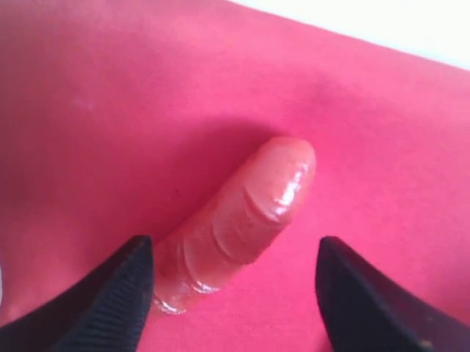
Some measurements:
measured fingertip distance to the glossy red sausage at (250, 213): 1.7cm
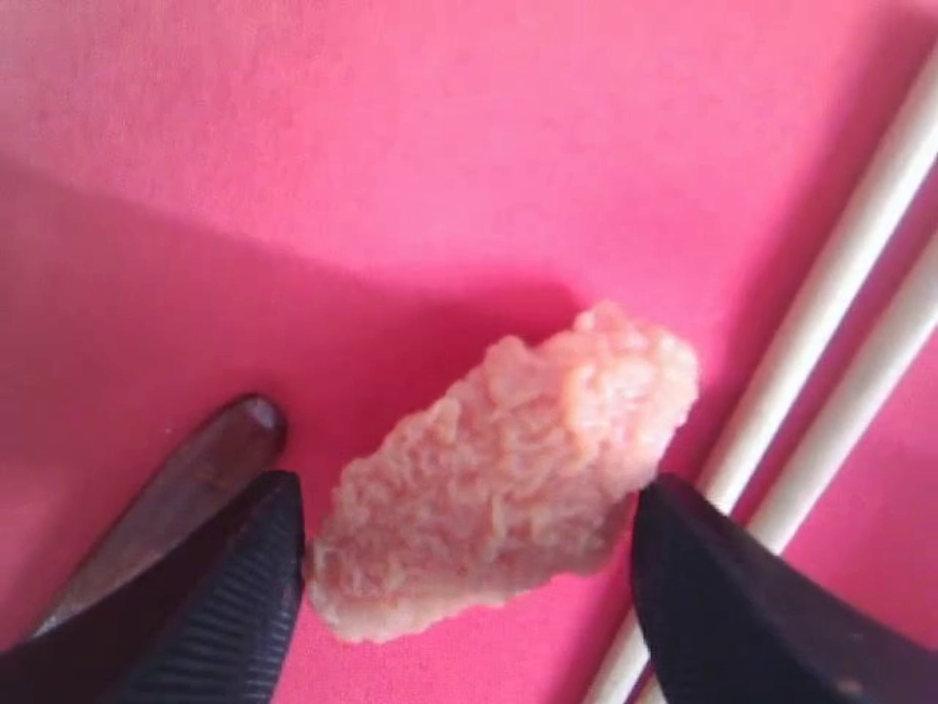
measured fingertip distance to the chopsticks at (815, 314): 6.3cm
